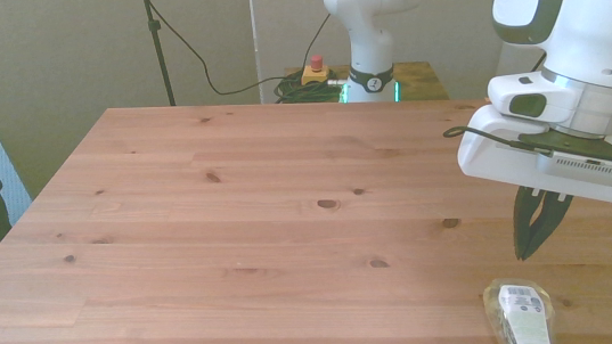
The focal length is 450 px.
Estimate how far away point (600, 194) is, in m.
0.467
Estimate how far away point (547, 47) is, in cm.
45.5
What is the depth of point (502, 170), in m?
0.479
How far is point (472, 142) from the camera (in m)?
0.471
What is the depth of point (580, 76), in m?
0.426
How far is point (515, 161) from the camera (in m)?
0.472
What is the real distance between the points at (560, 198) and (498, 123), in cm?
11.5
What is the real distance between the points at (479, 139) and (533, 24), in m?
0.124
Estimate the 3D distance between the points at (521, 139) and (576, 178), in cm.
6.9
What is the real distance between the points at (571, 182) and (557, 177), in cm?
1.5
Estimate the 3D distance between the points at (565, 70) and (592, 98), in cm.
3.4
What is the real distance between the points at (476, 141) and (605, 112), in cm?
11.5
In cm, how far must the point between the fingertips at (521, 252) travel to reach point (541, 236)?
3.6
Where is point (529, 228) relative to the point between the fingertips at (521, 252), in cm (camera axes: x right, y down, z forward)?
-0.3, -3.3, -2.5
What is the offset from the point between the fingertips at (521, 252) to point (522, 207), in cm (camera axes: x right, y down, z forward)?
-1.3, -5.7, -3.0
